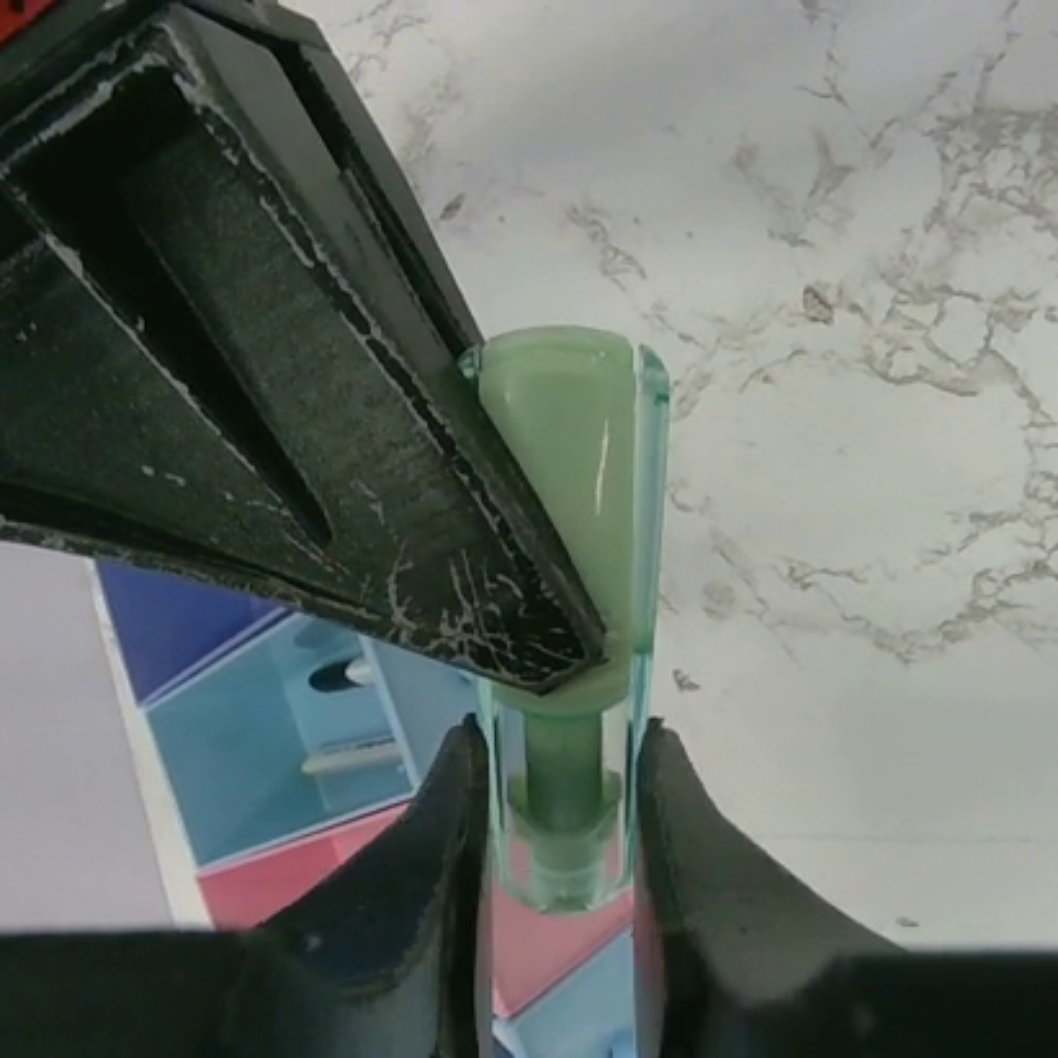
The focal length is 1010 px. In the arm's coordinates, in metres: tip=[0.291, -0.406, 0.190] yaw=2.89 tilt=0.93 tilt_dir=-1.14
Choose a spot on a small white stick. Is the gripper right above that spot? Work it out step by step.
Small white stick: pixel (353, 755)
Where the gripper would land: (984, 589)
Gap right in the picture ≈ -0.267 m
Gap up in the picture ≈ -0.103 m
Picture right, in the arm's axes = (cos(yaw), sin(yaw)) = (cos(2.89), sin(2.89)) = (-0.969, 0.249)
Picture up, in the arm's axes = (-sin(yaw), cos(yaw)) = (-0.249, -0.969)
Move = gap right × picture right + gap up × picture up = -0.267 × (-0.969, 0.249) + (-0.103) × (-0.249, -0.969) = (0.284, 0.033) m
New position = tip + move = (0.291, -0.406) + (0.284, 0.033) = (0.575, -0.373) m
Distance to move = √(0.284² + 0.033²) = 0.286 m
Lined up (within 0.02 m)? 0.286 ≥ 0.02, so no
